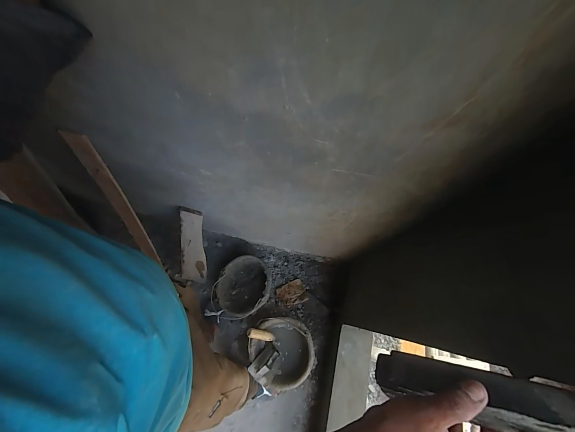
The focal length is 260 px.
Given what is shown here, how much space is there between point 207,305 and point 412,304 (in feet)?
2.849

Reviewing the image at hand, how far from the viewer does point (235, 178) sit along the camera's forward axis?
53.9 cm

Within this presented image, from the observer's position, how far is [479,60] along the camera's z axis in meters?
0.219

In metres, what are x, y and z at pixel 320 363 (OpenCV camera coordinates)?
(0.147, 0.647, 1.165)

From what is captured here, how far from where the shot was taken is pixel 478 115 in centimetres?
26.9

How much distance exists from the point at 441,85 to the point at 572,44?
0.084m

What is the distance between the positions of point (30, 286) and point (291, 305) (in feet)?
3.631

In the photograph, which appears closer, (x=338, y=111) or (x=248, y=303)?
(x=338, y=111)

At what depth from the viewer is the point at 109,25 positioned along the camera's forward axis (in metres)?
0.252

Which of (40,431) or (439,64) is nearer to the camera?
(40,431)

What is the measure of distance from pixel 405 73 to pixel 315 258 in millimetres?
1105

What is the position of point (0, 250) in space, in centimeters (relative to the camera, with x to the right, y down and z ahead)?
(-20.9, 2.5, 19.3)

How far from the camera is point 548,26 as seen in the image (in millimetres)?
186

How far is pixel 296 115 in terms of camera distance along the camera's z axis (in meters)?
0.325

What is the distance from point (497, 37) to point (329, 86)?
0.451ft

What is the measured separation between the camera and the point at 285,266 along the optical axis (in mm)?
1316

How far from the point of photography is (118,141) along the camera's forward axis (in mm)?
502

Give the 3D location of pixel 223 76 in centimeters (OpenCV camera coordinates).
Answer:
(-7.0, -15.0, 28.6)

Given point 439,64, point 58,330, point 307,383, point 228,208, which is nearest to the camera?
point 58,330

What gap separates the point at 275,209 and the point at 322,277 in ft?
2.304

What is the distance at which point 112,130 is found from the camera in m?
0.468

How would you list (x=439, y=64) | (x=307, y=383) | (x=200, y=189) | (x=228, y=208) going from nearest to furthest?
(x=439, y=64), (x=200, y=189), (x=228, y=208), (x=307, y=383)
